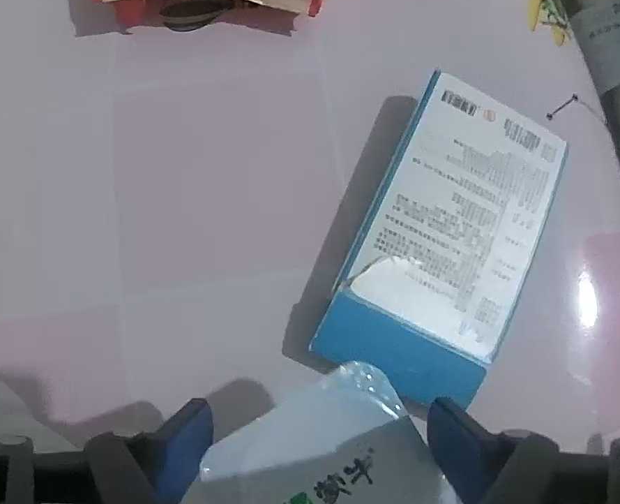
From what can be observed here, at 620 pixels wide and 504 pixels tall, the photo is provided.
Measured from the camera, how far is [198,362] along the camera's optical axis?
0.196 meters

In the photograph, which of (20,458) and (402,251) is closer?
(20,458)

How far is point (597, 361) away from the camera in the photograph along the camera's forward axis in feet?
0.717

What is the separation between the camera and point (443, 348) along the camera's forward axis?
7.45 inches

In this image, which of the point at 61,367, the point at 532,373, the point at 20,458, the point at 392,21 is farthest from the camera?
the point at 392,21

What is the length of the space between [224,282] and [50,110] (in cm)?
11.5

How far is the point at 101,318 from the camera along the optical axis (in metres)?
0.194

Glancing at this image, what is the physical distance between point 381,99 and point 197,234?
10.3 cm

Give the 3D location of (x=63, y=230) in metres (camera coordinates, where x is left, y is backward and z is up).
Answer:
(0.102, -0.200, 0.010)

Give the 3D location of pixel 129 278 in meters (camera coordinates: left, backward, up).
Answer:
(0.072, -0.199, -0.010)

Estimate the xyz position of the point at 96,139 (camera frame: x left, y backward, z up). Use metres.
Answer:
(0.093, -0.211, 0.050)

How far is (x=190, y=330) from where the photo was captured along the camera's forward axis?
0.650 ft

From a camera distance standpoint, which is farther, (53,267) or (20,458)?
(53,267)

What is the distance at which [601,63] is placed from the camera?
0.257m

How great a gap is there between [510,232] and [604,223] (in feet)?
0.245

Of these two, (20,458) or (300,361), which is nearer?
(20,458)

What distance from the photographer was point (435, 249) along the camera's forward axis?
0.646ft

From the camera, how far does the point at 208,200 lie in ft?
0.692

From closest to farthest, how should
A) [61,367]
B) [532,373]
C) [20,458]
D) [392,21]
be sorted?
[20,458], [61,367], [532,373], [392,21]

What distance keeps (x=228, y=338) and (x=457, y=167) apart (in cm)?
11.4

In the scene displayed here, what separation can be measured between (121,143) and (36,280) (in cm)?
6.8

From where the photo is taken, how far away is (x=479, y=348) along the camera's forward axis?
0.191 meters

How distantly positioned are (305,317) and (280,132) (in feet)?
0.262
